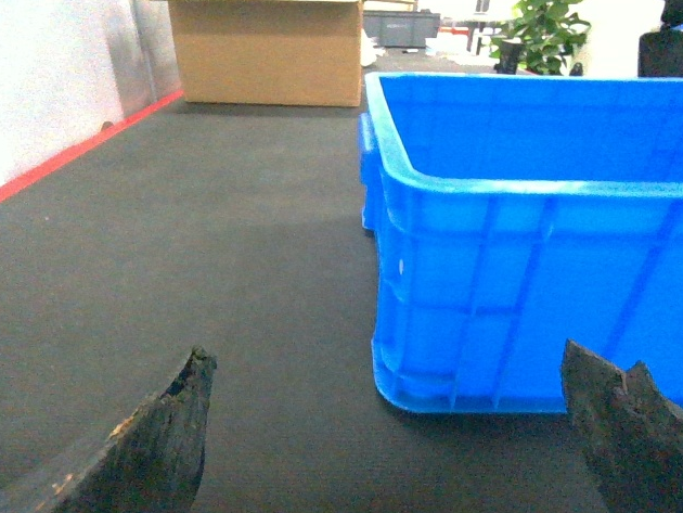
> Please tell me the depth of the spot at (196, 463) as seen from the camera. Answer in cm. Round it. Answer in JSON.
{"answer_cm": 9}
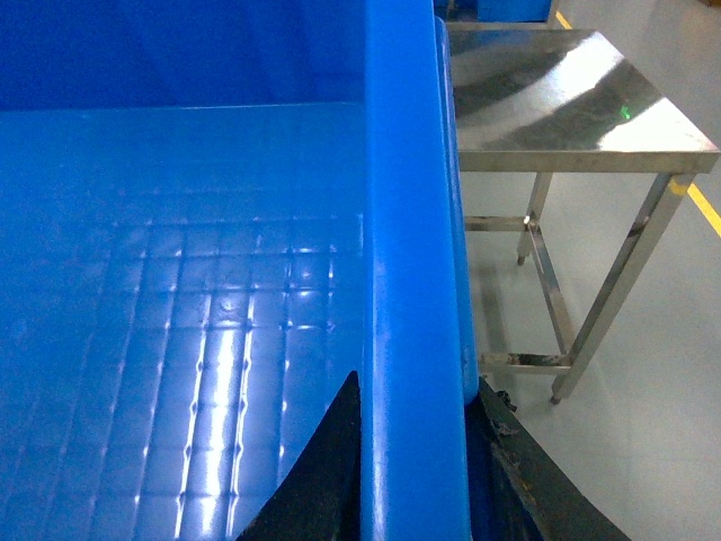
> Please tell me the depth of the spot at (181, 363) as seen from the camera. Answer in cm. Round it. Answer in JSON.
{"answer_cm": 23}
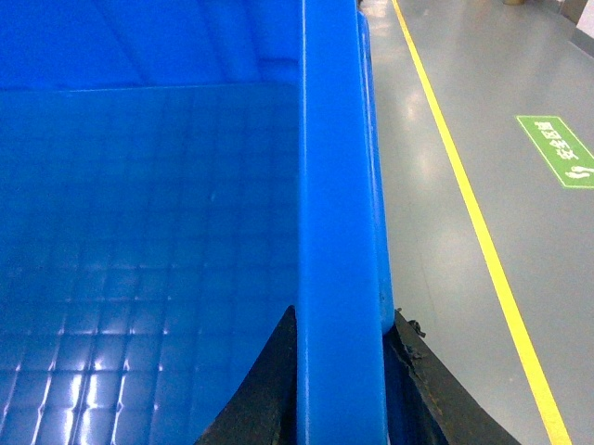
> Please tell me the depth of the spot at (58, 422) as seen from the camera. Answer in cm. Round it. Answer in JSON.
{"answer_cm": 21}
